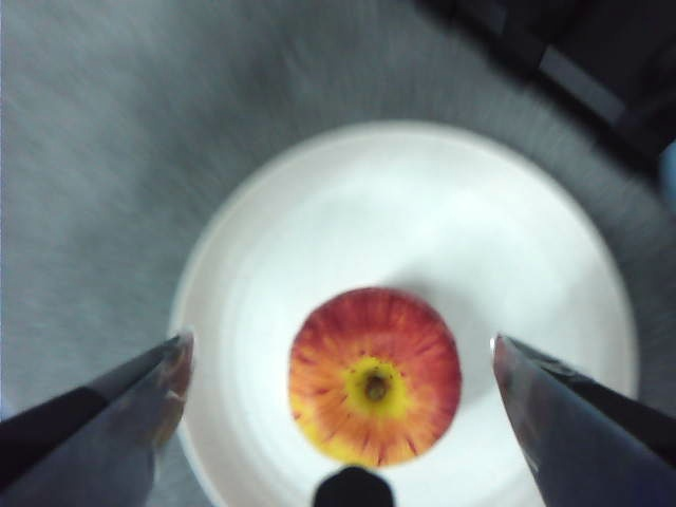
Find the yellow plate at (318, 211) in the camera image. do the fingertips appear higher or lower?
Lower.
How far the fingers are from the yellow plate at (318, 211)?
4.5 inches.
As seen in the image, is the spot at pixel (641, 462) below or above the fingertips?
Below.
